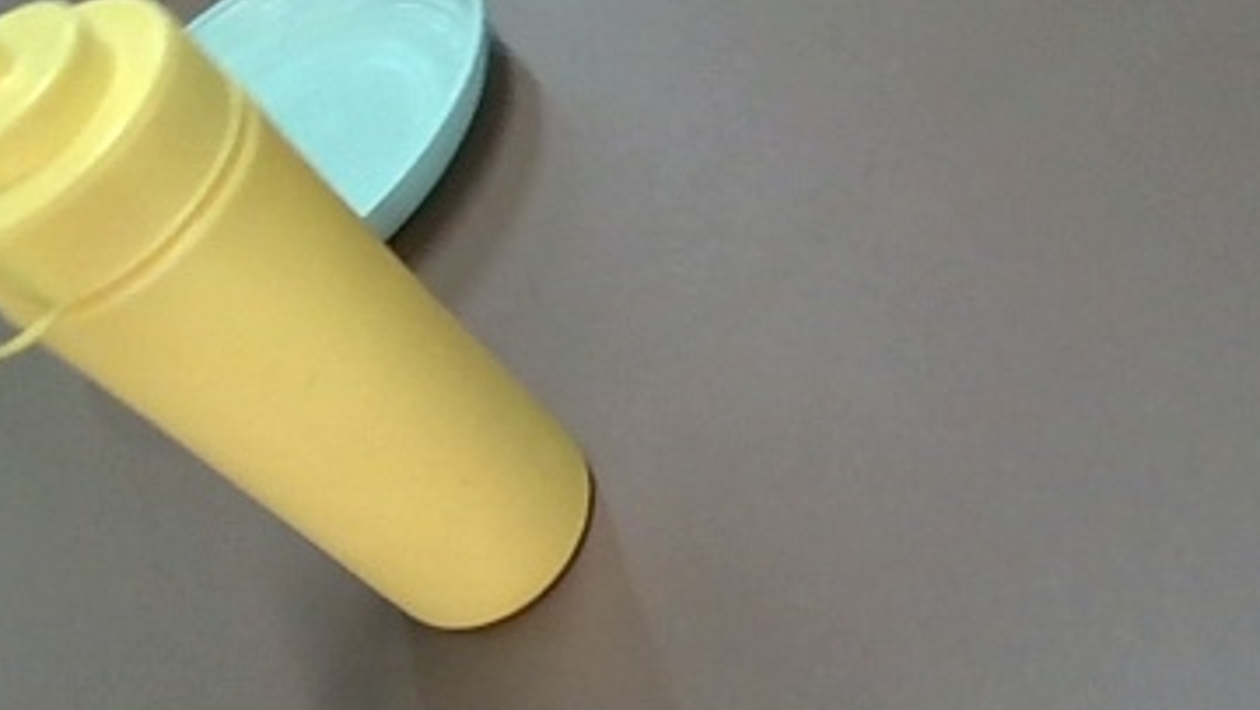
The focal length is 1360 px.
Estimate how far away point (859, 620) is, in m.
0.310
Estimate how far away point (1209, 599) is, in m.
0.280
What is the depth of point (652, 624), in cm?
33.2
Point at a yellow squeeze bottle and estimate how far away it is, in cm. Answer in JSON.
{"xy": [103, 183], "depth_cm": 23.5}
